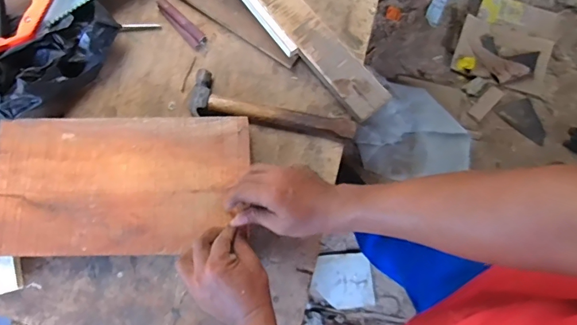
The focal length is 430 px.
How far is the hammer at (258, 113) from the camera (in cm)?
66.0
